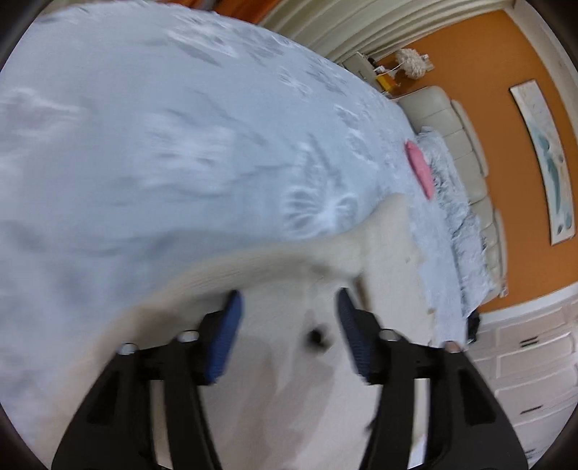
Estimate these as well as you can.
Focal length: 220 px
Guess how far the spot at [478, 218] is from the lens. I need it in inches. 43.7 in
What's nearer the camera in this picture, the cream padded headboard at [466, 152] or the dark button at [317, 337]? the dark button
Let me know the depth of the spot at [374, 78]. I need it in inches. 50.2 in
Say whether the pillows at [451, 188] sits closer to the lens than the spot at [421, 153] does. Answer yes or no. no
